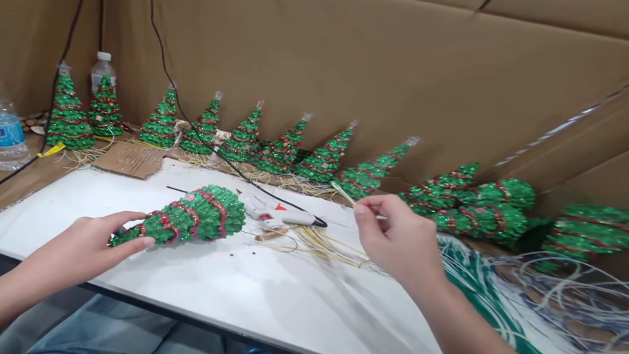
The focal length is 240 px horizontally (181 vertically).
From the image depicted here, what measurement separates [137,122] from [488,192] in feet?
2.947

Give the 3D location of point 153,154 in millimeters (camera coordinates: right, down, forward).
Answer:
(-327, -80, 463)

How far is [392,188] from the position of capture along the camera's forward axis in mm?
826

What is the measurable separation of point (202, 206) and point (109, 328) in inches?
12.39

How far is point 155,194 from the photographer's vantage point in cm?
35.6

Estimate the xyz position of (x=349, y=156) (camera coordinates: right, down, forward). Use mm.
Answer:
(76, -66, 757)

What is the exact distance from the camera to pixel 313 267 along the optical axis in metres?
0.381

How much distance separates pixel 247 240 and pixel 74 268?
26.1 cm

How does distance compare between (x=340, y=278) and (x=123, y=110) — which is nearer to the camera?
(x=340, y=278)

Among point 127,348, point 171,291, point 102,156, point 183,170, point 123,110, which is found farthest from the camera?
point 123,110

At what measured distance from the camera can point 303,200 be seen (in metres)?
0.572

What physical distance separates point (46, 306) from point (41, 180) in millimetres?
383

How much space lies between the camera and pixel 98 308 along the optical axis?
0.869ft

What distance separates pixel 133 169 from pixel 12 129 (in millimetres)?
207

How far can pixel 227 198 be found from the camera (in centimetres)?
29.3

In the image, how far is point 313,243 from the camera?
43.1 centimetres

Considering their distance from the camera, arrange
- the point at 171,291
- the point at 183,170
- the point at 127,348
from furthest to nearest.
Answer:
the point at 183,170
the point at 127,348
the point at 171,291

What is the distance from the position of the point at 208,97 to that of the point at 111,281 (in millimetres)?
599

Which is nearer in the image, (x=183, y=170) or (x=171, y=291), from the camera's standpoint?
(x=171, y=291)

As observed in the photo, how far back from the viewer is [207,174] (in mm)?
499

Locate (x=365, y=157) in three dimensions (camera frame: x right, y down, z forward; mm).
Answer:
(111, -61, 772)

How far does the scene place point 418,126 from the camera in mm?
828
